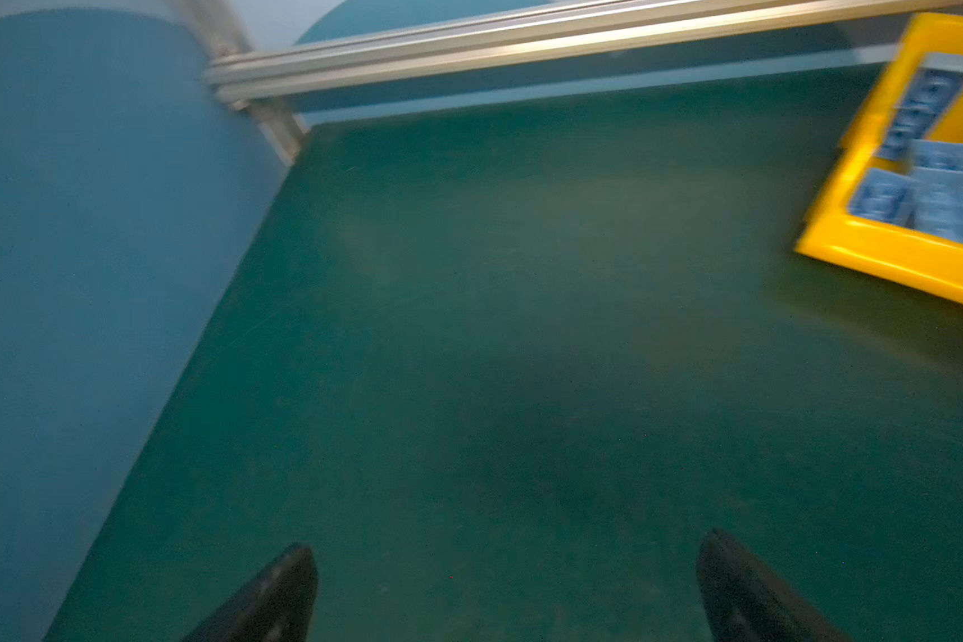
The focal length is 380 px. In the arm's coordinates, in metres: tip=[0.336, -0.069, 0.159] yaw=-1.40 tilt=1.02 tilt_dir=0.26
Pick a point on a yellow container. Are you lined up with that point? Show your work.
Yellow container: pixel (886, 254)
Going straight down, the gripper lands at: (533, 574)
Error right in the image ≈ 0.235 m
Error up in the image ≈ 0.157 m
Image right, in the arm's axes = (cos(yaw), sin(yaw)) = (cos(-1.40), sin(-1.40)) = (0.170, -0.985)
Image up, in the arm's axes = (-sin(yaw), cos(yaw)) = (0.985, 0.170)
Move = error right * image right + error up * image up = 0.235 * (0.170, -0.985) + 0.157 * (0.985, 0.170) = (0.195, -0.205) m
Goal = tip + move = (0.336, -0.069) + (0.195, -0.205) = (0.531, -0.274) m
Distance to move = sqrt(0.195^2 + (-0.205)^2) = 0.283 m
Lined up (within 0.02 m)? 0.283 >= 0.02, so no
